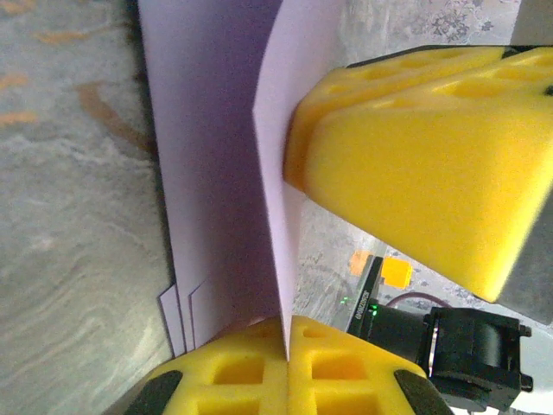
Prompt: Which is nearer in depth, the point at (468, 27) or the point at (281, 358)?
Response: The point at (281, 358)

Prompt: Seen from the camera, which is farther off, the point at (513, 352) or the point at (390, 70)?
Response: The point at (513, 352)

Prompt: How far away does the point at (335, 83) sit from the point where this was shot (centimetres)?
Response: 7.3 centimeters

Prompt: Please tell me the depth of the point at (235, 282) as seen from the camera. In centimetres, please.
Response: 7.5 centimeters

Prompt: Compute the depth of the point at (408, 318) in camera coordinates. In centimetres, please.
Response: 35.6 centimeters

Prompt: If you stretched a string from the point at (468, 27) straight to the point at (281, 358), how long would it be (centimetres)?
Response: 55.6 centimeters

